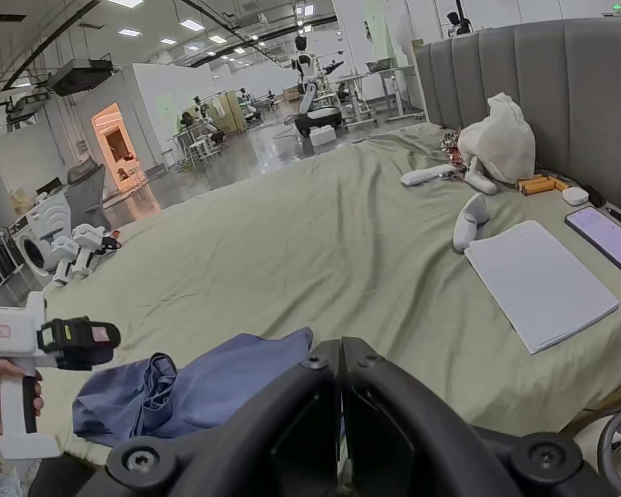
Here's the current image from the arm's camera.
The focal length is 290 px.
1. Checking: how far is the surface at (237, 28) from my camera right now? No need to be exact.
6.0 m.
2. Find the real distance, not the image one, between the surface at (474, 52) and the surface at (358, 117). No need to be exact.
3.3 m.
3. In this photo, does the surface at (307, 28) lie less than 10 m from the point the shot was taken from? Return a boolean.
True
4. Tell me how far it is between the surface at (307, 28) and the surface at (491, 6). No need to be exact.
5.7 m.
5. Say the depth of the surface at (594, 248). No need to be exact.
0.3 m.
